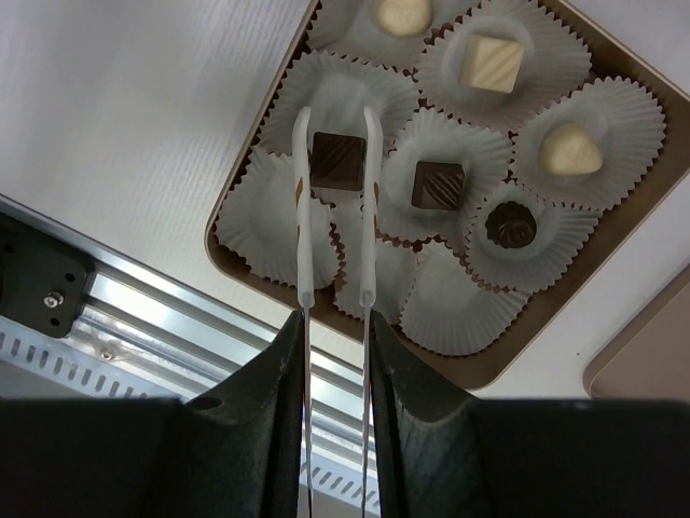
Input: What is the depth value of the dark square at [336, 159] in inches? A rough figure will do. Reply in plain English.
Output: It's 7 in away.
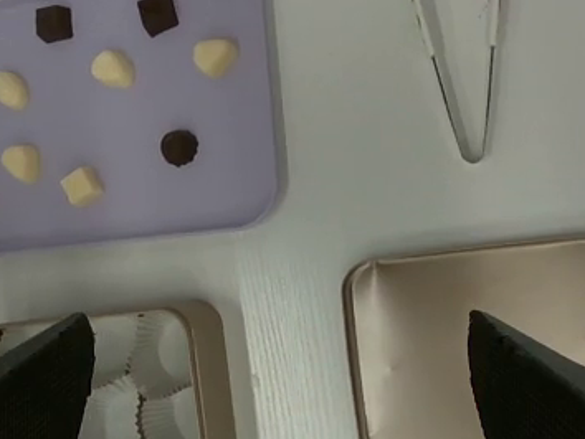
Input: What is the depth value of the dark cube at [157, 12] in inches? A rough figure will do. Reply in plain English.
Output: It's 20 in away.
